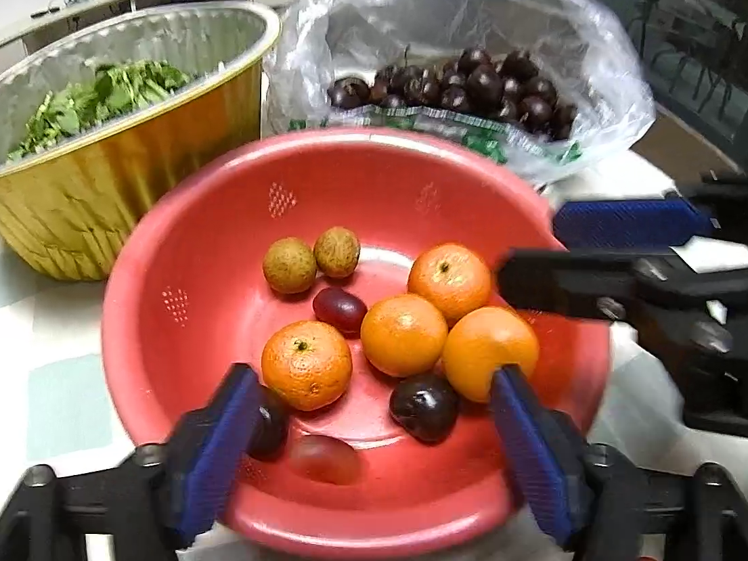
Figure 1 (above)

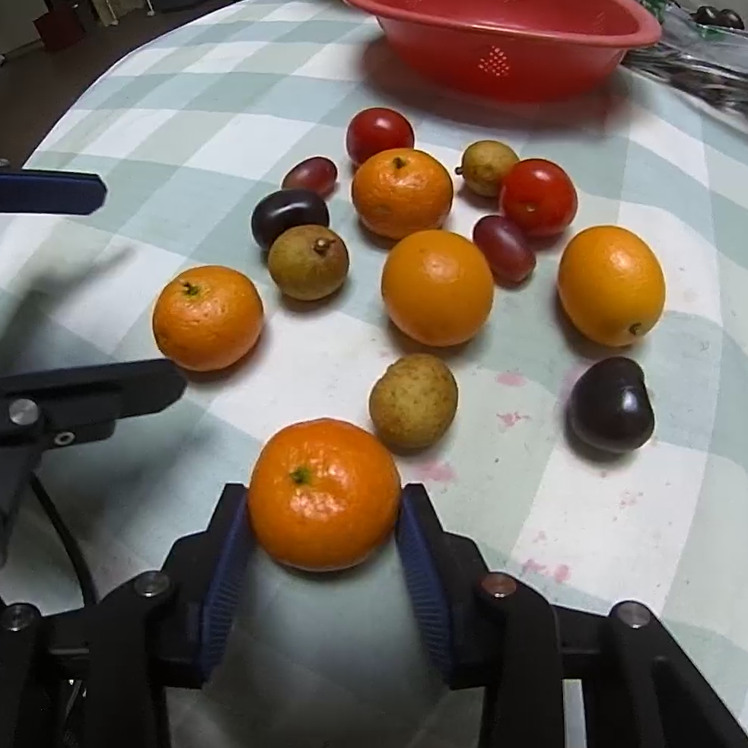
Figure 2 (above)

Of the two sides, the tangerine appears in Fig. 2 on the left.
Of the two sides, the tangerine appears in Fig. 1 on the right.
